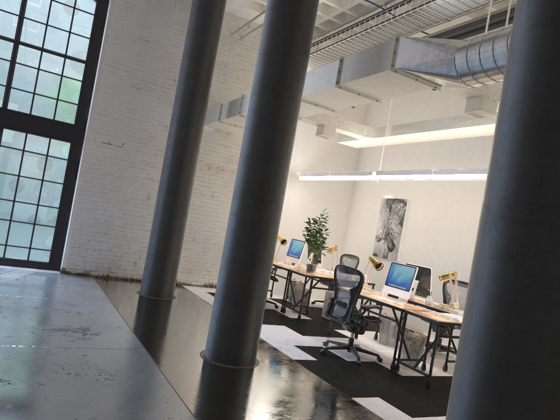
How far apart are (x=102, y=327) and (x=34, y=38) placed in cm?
535

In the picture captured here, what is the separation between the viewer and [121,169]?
8.42 m

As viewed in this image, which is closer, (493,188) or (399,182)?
(493,188)

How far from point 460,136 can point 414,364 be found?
3.19m

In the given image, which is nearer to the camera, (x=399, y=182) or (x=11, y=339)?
(x=11, y=339)

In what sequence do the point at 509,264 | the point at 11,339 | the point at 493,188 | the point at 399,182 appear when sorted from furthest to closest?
the point at 399,182 → the point at 11,339 → the point at 493,188 → the point at 509,264

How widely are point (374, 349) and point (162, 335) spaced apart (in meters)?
2.86

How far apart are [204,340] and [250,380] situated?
49.3 inches

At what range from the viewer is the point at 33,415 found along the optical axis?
118 inches

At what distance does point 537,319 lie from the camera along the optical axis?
2.01 meters

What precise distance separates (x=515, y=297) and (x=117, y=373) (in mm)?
3172

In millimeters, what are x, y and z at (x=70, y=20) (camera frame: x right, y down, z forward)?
(-3537, -3322, 8177)

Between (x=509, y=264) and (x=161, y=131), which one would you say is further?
(x=161, y=131)

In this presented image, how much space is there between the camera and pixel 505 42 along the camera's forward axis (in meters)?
3.49

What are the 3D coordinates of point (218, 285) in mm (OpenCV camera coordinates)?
(-616, 677, 4852)

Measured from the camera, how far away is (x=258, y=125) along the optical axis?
476 cm

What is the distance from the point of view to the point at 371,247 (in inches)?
390

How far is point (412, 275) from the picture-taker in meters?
6.09

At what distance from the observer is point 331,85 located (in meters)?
5.29

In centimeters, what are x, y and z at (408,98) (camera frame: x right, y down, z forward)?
(256, -236, 965)

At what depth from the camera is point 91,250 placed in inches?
326

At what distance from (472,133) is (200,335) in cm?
440

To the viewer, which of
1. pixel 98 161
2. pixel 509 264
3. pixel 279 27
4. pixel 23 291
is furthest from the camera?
pixel 98 161
